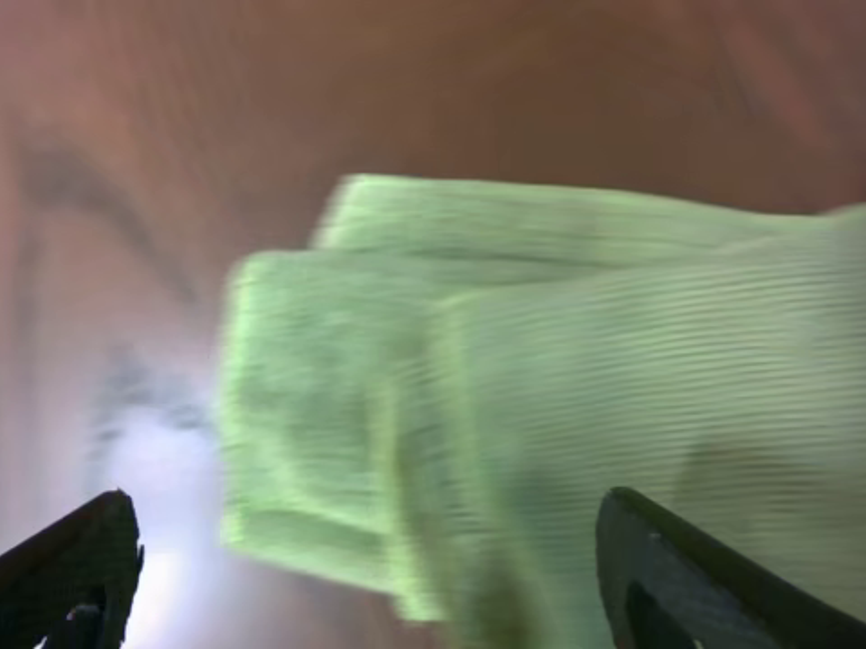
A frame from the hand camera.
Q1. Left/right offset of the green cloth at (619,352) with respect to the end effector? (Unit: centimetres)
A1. Right 6.3 cm

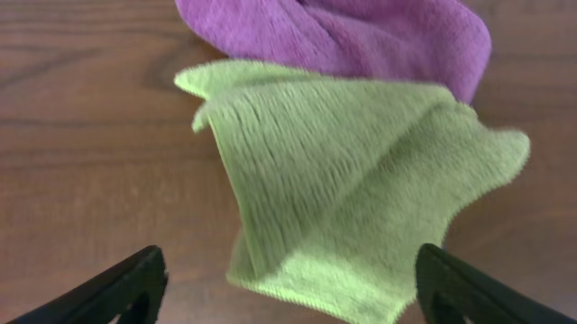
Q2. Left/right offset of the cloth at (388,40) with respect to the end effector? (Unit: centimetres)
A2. Right 6.4 cm

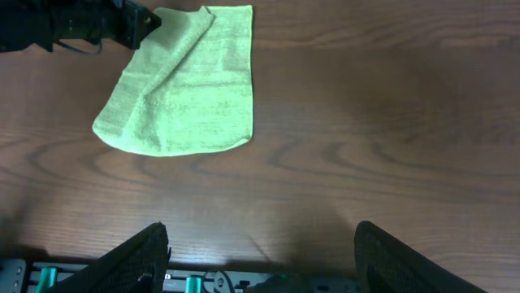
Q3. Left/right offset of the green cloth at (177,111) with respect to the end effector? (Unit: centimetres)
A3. Left 14.8 cm

